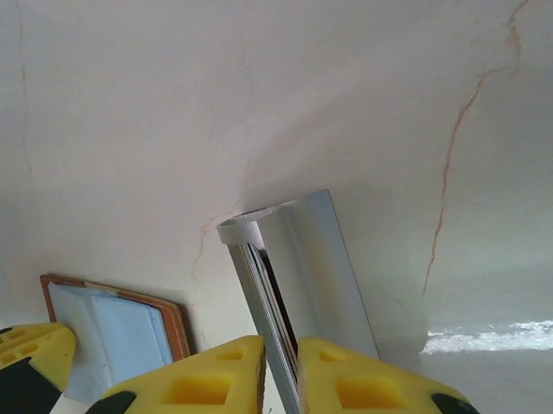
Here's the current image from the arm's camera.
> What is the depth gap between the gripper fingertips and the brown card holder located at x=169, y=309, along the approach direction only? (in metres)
0.087m
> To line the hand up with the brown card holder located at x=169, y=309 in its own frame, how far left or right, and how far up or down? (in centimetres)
6.0cm left, then 6.0cm down
